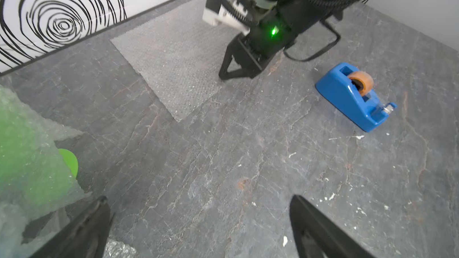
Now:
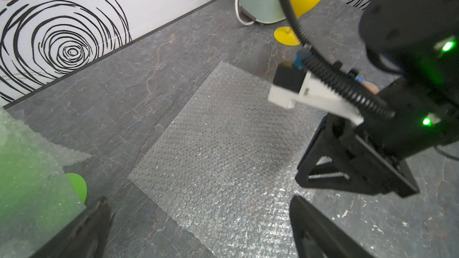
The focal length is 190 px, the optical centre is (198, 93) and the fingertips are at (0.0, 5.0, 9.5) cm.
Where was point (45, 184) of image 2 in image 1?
[35, 156]
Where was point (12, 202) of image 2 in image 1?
out of view
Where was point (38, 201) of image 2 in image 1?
[27, 172]
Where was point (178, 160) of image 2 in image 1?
[171, 140]
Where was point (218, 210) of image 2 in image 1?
[209, 189]
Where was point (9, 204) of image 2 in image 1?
out of view
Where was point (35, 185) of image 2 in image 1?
[24, 156]
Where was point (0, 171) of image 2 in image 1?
out of view
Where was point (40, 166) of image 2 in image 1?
[29, 136]
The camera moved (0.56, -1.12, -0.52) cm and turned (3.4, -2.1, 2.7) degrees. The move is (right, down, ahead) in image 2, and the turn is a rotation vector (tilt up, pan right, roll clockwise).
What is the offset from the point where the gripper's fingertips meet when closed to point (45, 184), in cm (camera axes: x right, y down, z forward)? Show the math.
Same point in image 1: (35, 156)
Lens distortion: small, but non-square pixels can throw off triangulation
Depth ≈ 19.3 cm
Right of the camera ≈ -15.6 cm
Down from the camera ≈ 8.7 cm
Offset = (right, down, depth) − fingertips = (-15.6, 8.7, 19.3) − (0.0, 5.0, 9.5) = (-15.6, 3.7, 9.8) cm
Between the fingers? no
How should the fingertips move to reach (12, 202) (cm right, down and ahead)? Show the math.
Same point in image 1: out of view, so can't triangulate
Depth ≈ 16.8 cm
Right of the camera ≈ -16.6 cm
Down from the camera ≈ 9.0 cm
Offset = (right, down, depth) − fingertips = (-16.6, 9.0, 16.8) − (0.0, 5.0, 9.5) = (-16.6, 4.0, 7.3) cm
Between the fingers? no
